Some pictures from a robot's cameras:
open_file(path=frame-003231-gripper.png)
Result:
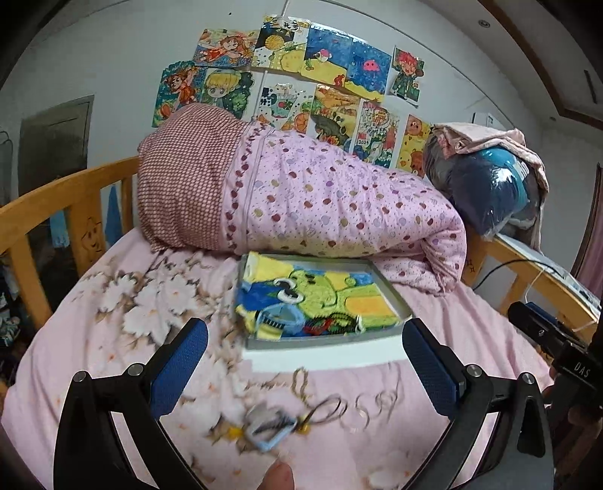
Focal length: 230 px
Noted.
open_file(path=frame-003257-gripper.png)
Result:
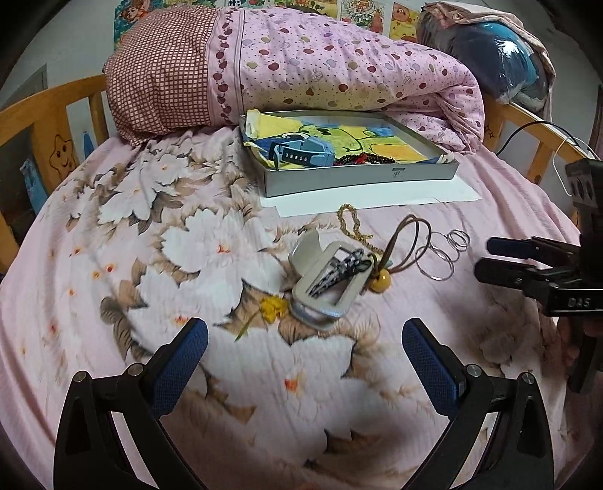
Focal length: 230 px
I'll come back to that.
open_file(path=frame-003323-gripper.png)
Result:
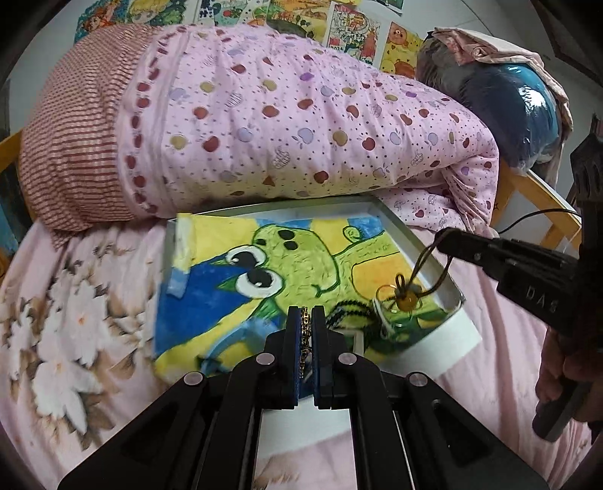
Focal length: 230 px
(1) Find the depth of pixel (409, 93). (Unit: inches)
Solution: 11.2
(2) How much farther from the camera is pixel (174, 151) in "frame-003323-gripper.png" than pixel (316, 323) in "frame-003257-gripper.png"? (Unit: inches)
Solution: 2.4
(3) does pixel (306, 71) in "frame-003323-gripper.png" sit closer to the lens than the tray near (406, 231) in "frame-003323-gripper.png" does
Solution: yes
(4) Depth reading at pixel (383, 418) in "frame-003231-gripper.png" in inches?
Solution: 10.2
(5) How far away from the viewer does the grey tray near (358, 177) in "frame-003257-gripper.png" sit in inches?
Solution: 10.9
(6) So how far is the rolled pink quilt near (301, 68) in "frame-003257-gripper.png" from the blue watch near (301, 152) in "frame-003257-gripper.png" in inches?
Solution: 8.9
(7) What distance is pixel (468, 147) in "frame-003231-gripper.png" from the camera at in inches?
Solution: 21.8
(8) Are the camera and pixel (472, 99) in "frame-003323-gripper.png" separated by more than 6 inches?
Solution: yes
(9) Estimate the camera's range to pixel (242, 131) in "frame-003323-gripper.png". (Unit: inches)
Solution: 8.9
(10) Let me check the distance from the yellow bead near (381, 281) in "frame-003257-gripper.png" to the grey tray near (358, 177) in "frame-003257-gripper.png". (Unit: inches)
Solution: 6.3
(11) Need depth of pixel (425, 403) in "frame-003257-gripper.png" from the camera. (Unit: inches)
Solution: 4.4
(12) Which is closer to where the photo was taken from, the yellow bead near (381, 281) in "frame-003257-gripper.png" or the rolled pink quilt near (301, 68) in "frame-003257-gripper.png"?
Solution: yellow bead
